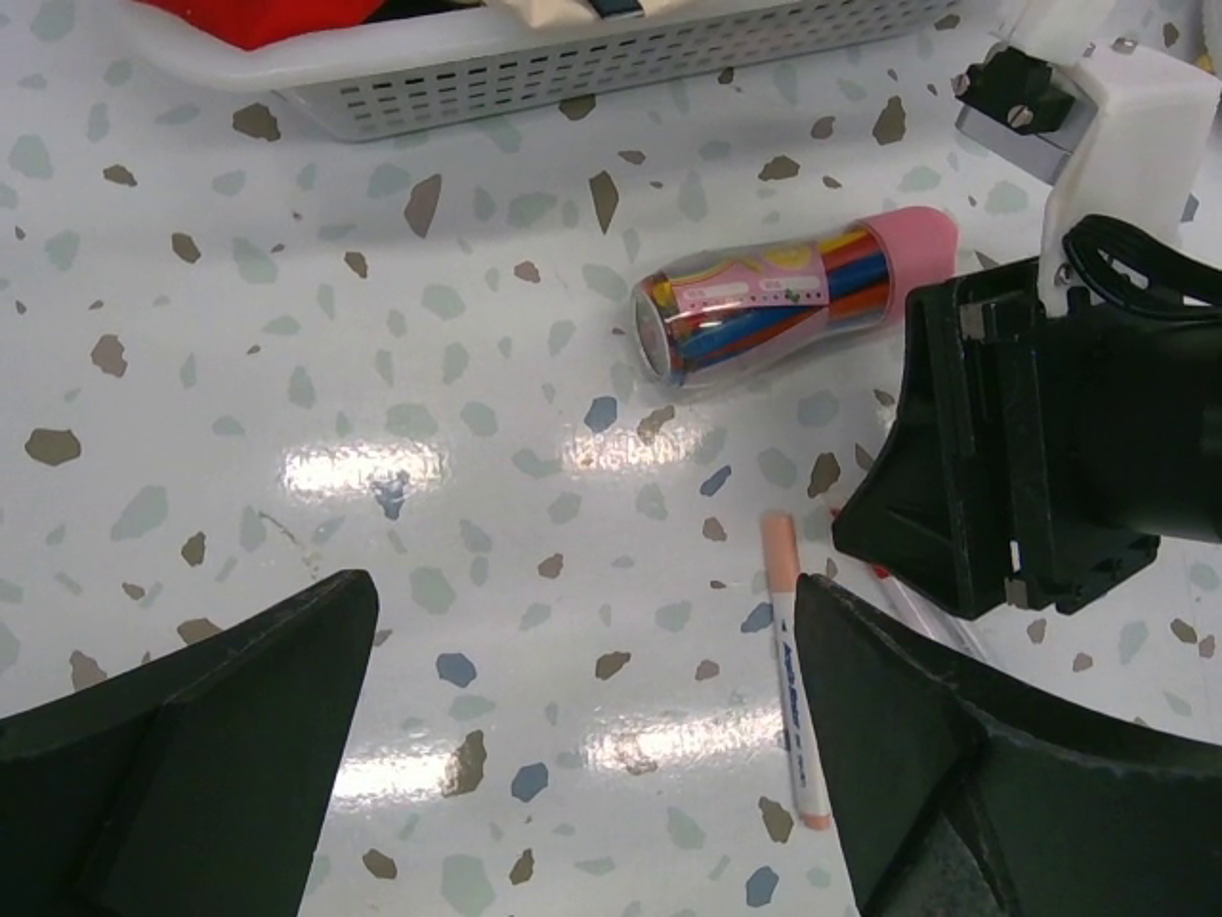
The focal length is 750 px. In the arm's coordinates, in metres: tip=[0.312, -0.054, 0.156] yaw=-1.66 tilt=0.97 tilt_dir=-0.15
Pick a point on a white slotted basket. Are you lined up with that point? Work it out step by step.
White slotted basket: at (573, 73)
Spot straight below the gripper: (561, 574)
Error right in the image ≈ 0.001 m
Error up in the image ≈ 0.185 m
Image right, in the arm's axes = (cos(yaw), sin(yaw)) = (cos(-1.66), sin(-1.66)) = (-0.089, -0.996)
Image up, in the arm's axes = (-sin(yaw), cos(yaw)) = (0.996, -0.089)
Move = error right × image right + error up × image up = 0.001 × (-0.089, -0.996) + 0.185 × (0.996, -0.089) = (0.184, -0.017) m
New position = tip + move = (0.312, -0.054) + (0.184, -0.017) = (0.496, -0.071) m
Length of the move = √(0.184² + (-0.017)²) = 0.185 m
Lined up (within 0.02 m)? 0.185 ≥ 0.02, so no
